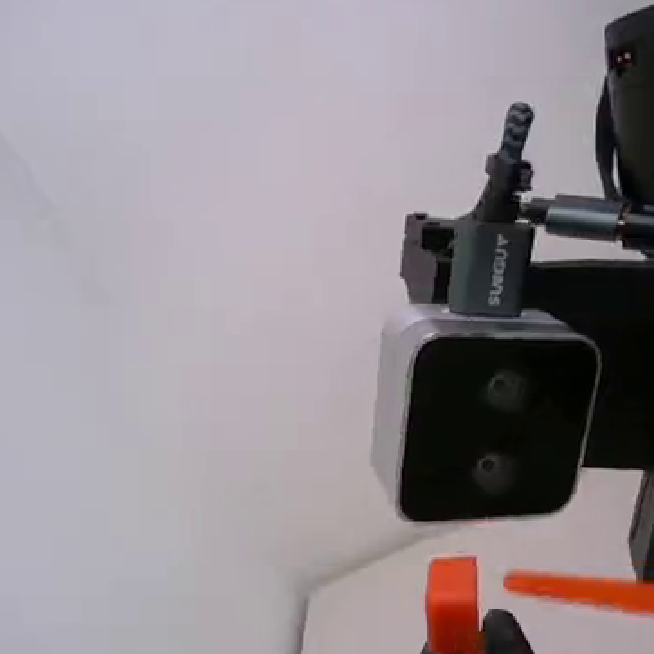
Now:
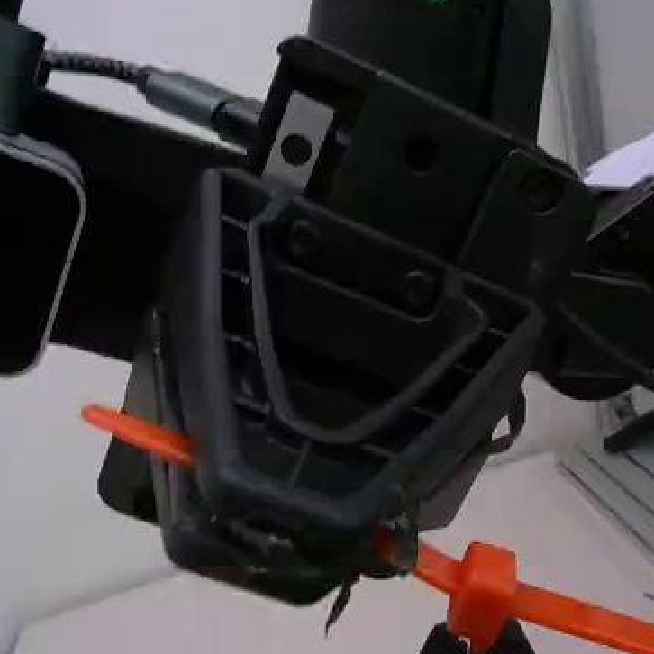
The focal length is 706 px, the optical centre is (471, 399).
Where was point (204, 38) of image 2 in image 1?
[386, 59]
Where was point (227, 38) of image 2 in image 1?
[406, 54]
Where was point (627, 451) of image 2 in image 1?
out of view
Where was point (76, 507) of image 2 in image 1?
[338, 491]
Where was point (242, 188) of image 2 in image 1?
moved
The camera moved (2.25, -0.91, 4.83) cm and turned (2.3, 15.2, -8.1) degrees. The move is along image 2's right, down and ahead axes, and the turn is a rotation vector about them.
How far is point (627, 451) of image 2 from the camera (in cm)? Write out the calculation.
In image 1: out of view, so can't triangulate
Depth ≈ 86.6 cm
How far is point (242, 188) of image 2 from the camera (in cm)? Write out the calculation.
In image 1: it moved, so can't triangulate
Depth ≈ 11.6 cm
